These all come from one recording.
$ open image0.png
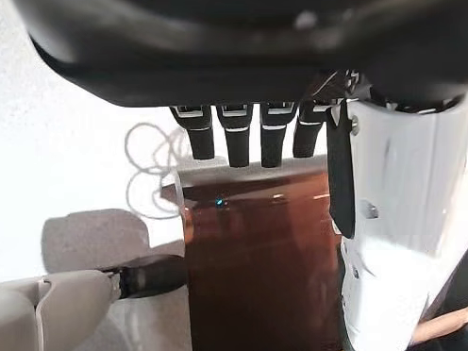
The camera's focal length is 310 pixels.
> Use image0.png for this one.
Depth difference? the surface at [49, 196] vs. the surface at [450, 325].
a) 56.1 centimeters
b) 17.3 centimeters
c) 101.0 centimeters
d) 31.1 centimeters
d
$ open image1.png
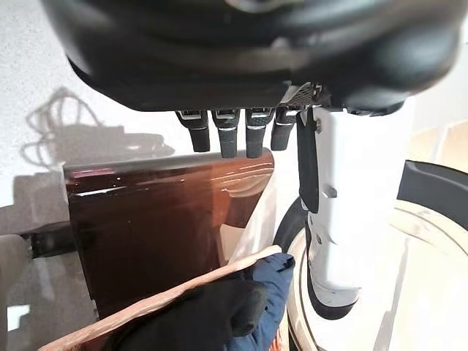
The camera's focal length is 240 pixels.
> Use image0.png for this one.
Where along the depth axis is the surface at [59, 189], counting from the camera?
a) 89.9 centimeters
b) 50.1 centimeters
b
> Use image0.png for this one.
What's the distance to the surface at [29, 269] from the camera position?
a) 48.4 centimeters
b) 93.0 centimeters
a
